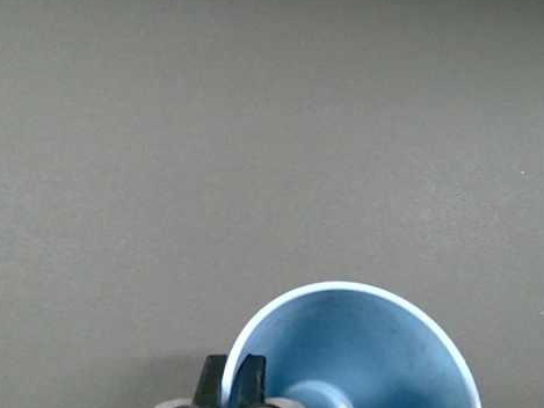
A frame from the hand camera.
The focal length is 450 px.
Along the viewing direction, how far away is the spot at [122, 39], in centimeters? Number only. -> 27
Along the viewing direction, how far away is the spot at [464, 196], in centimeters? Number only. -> 28
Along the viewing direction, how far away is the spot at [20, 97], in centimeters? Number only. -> 25
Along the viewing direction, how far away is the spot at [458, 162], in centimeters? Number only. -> 28
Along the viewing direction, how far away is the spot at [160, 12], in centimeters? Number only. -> 28
